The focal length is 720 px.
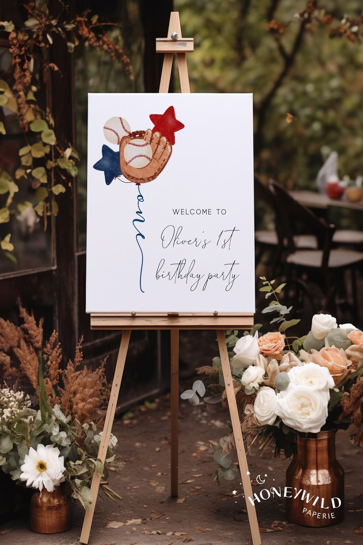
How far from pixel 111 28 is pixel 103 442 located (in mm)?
2262

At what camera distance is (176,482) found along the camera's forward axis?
9.69ft

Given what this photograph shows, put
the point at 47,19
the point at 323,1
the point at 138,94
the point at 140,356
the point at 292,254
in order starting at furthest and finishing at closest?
1. the point at 323,1
2. the point at 292,254
3. the point at 140,356
4. the point at 47,19
5. the point at 138,94

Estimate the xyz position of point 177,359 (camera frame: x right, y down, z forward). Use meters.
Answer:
(-0.02, 0.35, 2.90)

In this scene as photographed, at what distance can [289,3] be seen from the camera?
8.49 meters

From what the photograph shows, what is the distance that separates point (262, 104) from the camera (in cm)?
877

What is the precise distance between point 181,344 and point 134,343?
58.6 inches

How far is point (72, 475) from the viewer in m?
2.54

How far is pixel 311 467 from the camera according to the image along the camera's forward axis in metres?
2.60

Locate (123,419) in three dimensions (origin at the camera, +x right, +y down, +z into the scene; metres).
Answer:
(-0.32, 0.81, 3.98)

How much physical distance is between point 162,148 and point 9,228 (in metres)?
1.10

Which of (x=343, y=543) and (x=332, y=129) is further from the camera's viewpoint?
(x=332, y=129)

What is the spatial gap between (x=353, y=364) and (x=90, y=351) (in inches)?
62.0

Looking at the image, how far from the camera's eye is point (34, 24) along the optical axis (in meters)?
3.12

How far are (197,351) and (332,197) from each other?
5.39ft

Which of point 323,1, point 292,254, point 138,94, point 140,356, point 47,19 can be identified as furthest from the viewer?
point 323,1

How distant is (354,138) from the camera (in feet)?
29.5

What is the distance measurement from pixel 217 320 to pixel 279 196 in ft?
9.67

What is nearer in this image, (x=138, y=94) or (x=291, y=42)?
(x=138, y=94)

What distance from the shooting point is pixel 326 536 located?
8.40 feet

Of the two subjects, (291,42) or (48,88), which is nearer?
(48,88)

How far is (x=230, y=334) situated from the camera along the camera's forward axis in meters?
2.92

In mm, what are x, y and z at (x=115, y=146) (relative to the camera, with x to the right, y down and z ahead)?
(-230, -438, 2502)
